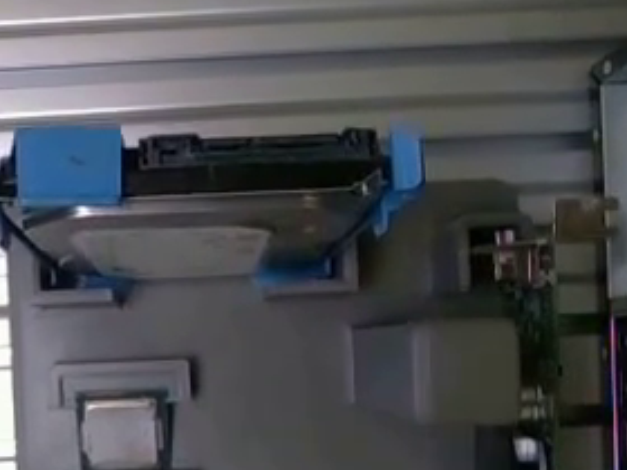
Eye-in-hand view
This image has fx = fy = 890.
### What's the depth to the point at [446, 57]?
40.4 cm.

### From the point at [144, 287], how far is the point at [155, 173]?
14.6 cm.

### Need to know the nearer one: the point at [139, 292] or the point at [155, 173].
The point at [155, 173].

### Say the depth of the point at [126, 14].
38.7 cm.

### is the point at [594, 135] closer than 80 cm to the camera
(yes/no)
Yes.

